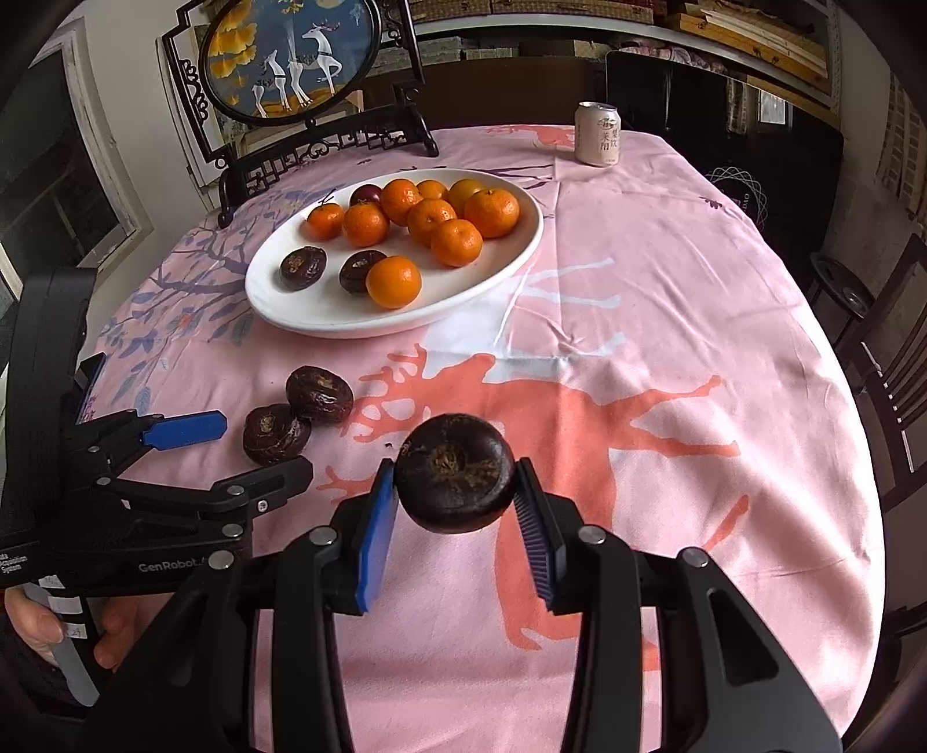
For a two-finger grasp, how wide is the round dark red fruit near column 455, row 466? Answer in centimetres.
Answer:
3.9 centimetres
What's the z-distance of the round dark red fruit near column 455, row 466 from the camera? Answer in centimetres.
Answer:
11.0 centimetres
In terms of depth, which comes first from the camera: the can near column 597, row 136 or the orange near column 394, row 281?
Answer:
the orange
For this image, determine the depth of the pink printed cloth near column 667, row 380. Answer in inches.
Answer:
7.2 inches
